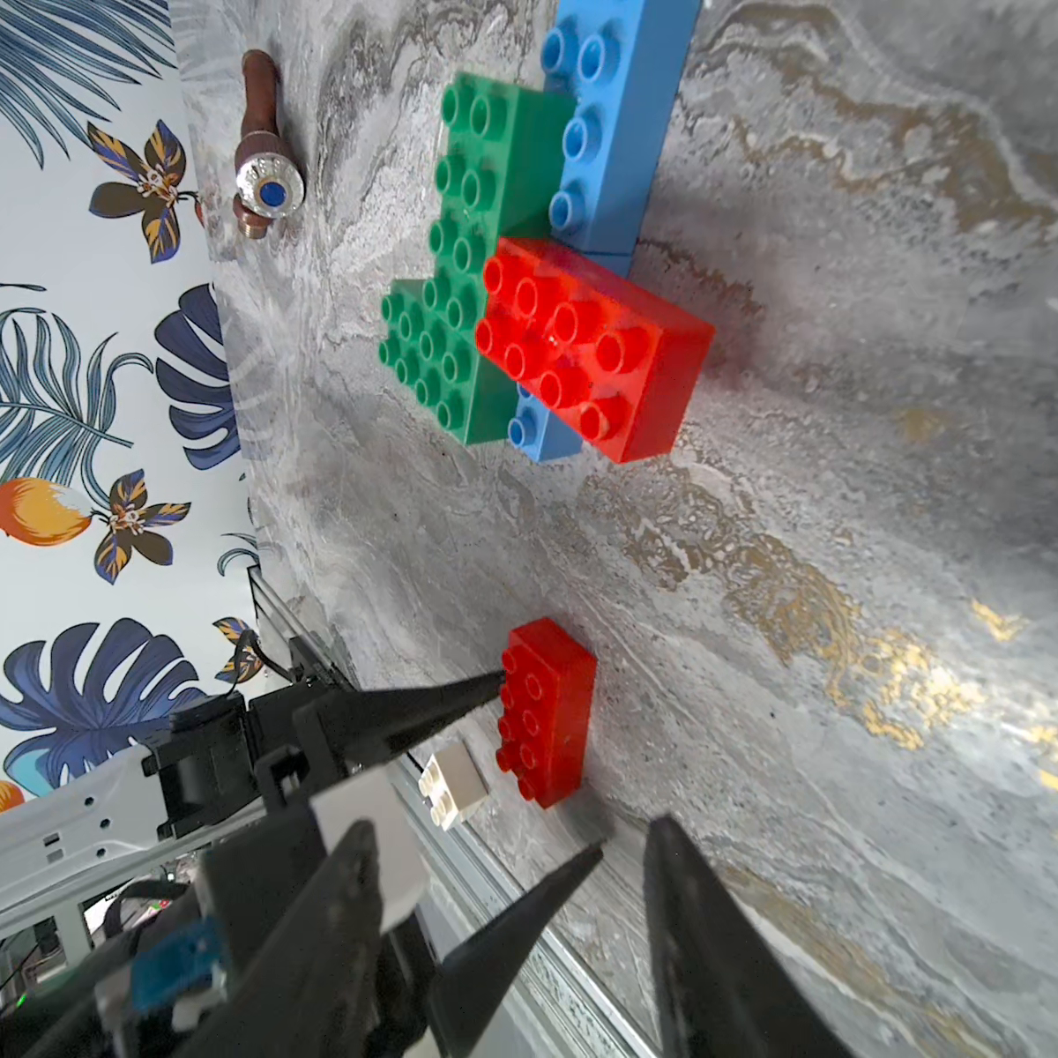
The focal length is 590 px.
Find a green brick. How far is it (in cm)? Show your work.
Location: (434, 361)
Endpoints: (385, 296), (501, 439)
Size in the image = sqrt((501 - 385)**2 + (439 - 296)**2) = 184 px
True size ~ 6.5 cm
Depth = focal length * true size / size in the image = 590 * 6.5 / 184 = 20.8 cm
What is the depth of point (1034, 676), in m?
0.114
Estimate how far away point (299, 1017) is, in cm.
6.2
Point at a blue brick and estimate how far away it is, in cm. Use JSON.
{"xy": [616, 46], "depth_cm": 14.1}
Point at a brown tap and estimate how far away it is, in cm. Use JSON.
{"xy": [264, 160], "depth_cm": 34.5}
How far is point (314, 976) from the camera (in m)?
0.066
